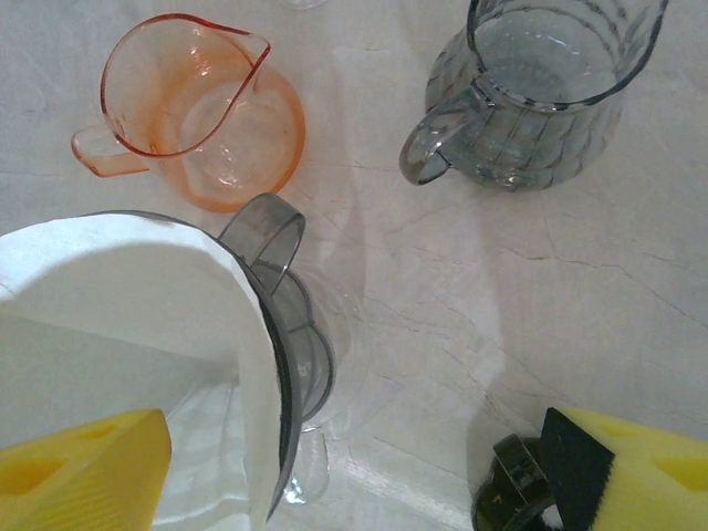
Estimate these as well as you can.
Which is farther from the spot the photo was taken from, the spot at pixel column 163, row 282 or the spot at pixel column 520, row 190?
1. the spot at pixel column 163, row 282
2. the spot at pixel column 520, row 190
2. the spot at pixel column 520, row 190
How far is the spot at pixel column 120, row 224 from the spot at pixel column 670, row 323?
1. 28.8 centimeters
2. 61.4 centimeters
1. 28.8 centimeters
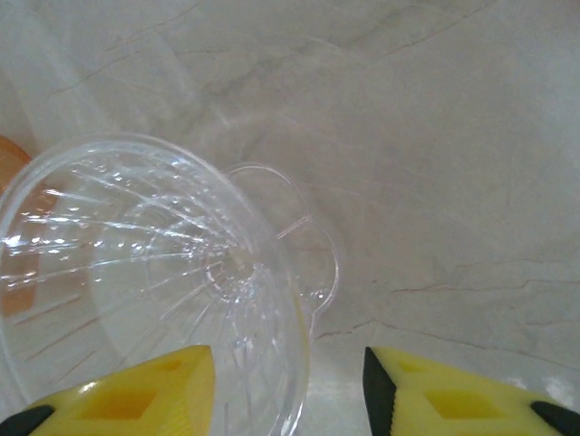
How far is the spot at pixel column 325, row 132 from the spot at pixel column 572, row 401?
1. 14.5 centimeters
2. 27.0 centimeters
1. 14.5 centimeters
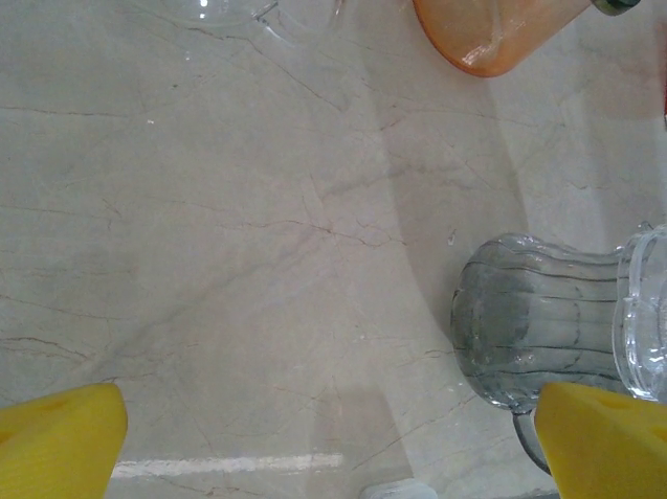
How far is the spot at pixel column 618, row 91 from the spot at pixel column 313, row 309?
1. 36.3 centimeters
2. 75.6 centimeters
1. 36.3 centimeters
